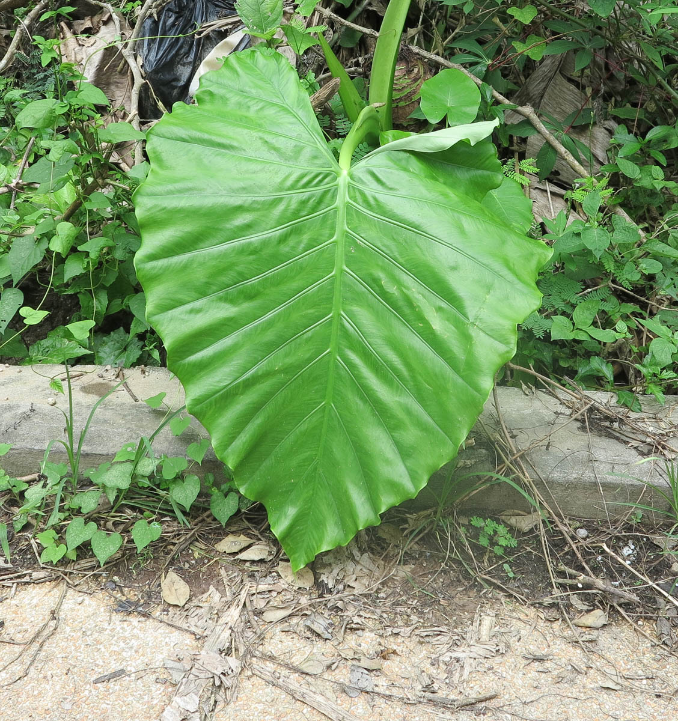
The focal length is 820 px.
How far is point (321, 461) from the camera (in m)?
0.945
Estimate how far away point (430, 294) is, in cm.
93.8
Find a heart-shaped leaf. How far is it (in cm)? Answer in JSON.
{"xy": [327, 298], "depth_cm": 94.3}
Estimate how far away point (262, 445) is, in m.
0.948
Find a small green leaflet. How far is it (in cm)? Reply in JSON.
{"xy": [450, 98], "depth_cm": 115.0}
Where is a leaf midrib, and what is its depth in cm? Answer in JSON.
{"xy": [335, 302], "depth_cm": 94.1}
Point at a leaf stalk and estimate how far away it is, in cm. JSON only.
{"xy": [360, 134], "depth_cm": 107.4}
